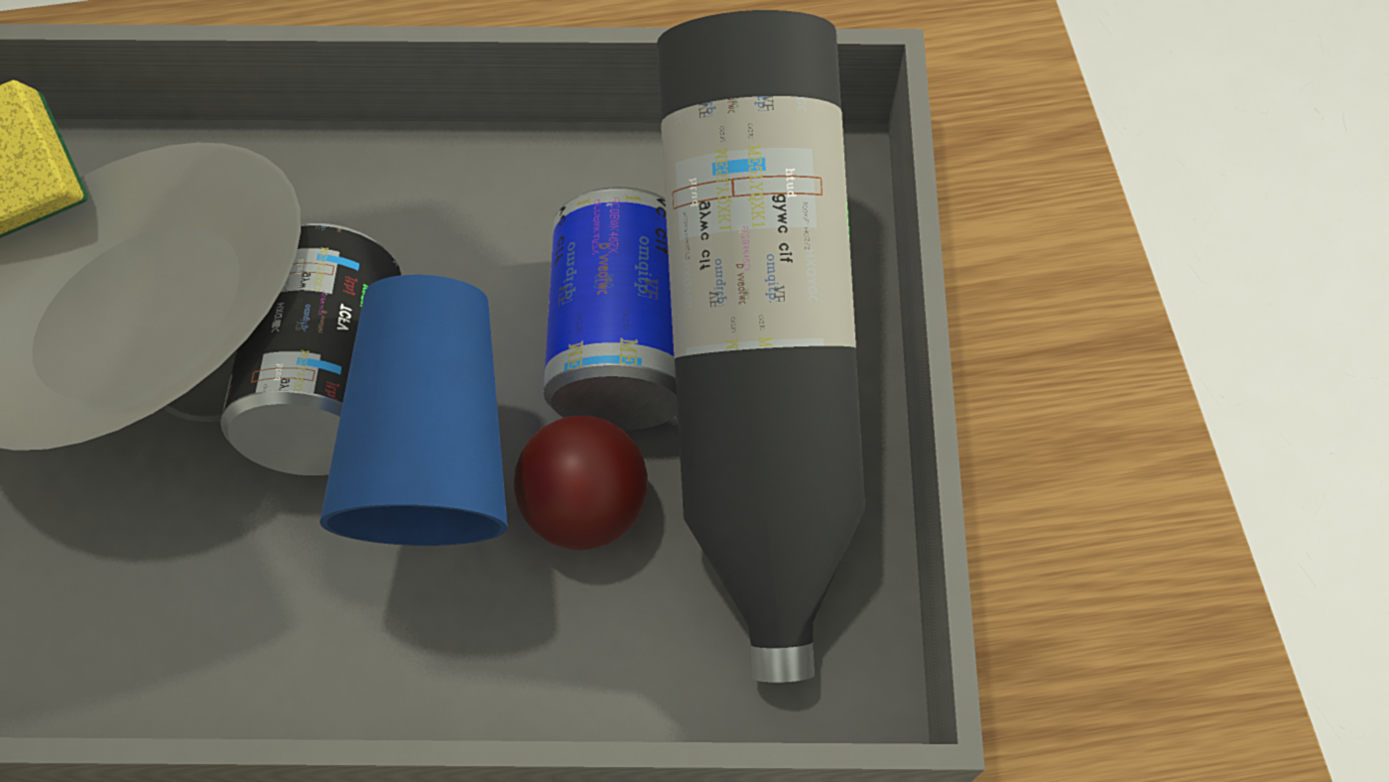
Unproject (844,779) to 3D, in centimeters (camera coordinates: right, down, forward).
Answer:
(6.7, 17.3, 60.0)

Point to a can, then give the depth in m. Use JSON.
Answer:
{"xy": [611, 311], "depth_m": 0.668}

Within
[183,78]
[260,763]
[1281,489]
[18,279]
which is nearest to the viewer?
[260,763]

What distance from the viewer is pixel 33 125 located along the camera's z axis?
2.272ft

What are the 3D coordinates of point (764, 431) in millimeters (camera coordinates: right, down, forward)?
(32, 18, 611)

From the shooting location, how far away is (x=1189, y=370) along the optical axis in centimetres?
153.8

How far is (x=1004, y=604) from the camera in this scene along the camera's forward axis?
2.240 ft

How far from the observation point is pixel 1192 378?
1.533 m

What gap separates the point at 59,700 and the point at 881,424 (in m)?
0.436

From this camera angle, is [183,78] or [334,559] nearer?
[334,559]

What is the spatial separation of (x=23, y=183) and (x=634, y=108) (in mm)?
331

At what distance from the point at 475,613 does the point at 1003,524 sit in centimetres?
27.5

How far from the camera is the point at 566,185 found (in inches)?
31.01

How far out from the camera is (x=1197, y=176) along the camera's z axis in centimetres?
165.1

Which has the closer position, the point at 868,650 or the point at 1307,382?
the point at 868,650

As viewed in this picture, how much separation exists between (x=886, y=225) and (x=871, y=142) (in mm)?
58

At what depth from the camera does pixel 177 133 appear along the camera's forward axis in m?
0.803

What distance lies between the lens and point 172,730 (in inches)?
25.71
